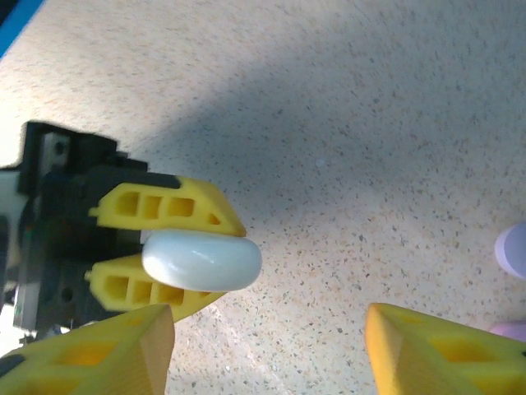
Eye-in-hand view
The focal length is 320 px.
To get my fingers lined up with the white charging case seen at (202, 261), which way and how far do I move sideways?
2.5 cm to the left.

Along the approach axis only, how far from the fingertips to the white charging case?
3.2 cm.

